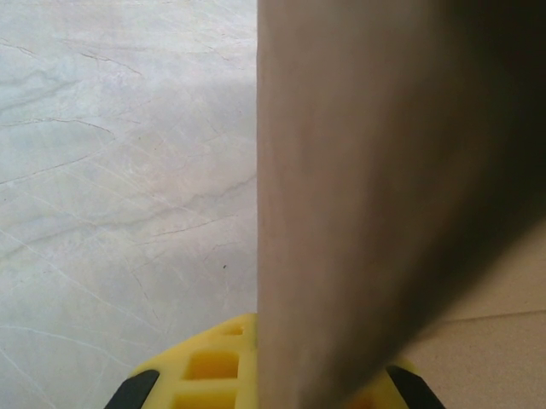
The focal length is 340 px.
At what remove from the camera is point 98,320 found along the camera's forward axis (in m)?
0.151

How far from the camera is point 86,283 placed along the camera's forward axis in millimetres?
159

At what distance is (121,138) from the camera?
8.01 inches

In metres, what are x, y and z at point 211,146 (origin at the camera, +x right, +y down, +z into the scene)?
(-0.034, -0.036, 0.203)

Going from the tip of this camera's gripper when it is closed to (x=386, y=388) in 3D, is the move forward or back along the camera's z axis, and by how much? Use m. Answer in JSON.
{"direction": "back", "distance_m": 0.037}

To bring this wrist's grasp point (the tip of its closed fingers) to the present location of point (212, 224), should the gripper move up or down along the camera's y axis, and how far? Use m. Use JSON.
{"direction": "up", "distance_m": 0.025}

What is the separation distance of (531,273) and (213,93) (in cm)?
19.6

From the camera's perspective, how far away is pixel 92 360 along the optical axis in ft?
0.470

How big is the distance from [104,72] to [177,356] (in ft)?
0.746

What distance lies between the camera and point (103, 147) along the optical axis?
19.9 centimetres

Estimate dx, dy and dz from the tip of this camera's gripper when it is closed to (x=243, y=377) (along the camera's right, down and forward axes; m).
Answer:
(-0.005, -0.004, -0.032)

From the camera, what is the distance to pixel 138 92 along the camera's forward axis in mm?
223

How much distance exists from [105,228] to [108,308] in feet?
0.137

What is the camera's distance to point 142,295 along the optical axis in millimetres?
158

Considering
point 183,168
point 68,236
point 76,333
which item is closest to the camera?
point 76,333

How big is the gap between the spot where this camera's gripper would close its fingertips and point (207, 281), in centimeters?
7.6

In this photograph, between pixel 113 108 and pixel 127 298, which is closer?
pixel 127 298

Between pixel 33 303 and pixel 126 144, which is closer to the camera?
pixel 33 303

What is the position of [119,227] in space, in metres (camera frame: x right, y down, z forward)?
(-0.078, 0.012, 0.174)

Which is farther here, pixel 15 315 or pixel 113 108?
pixel 113 108

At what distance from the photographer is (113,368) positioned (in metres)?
0.142

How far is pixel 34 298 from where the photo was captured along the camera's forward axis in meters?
0.155

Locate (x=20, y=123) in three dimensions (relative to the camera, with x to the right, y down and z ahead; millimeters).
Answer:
(-154, -51, 207)

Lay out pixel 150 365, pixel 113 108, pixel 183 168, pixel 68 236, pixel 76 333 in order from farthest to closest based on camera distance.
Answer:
1. pixel 113 108
2. pixel 183 168
3. pixel 68 236
4. pixel 76 333
5. pixel 150 365

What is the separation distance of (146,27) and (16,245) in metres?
0.186
